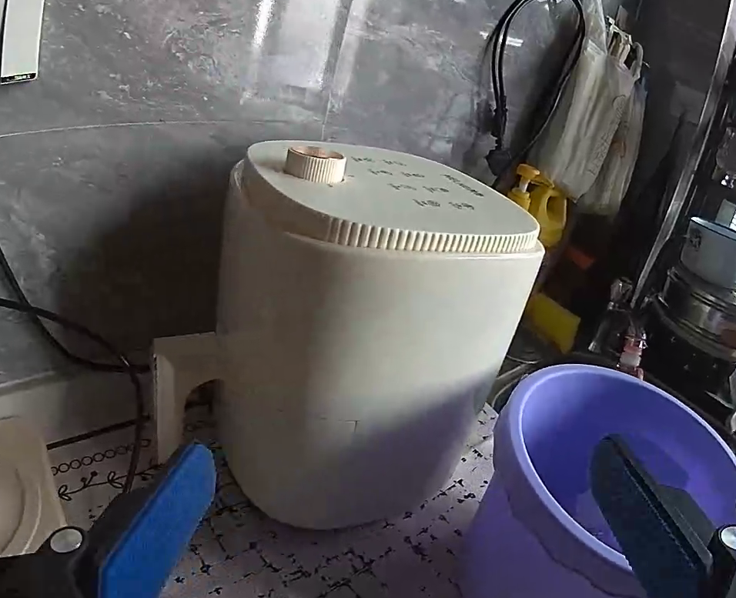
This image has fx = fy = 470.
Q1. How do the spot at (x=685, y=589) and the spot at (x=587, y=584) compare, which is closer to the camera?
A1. the spot at (x=685, y=589)

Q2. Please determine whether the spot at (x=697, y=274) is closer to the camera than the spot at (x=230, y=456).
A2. nope

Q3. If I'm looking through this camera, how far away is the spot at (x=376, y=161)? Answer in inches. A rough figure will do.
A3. 14 in

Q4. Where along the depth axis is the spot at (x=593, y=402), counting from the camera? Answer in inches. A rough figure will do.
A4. 13 in

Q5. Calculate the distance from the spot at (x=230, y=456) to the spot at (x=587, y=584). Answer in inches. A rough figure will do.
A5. 11 in

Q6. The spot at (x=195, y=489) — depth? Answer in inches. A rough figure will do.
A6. 4 in

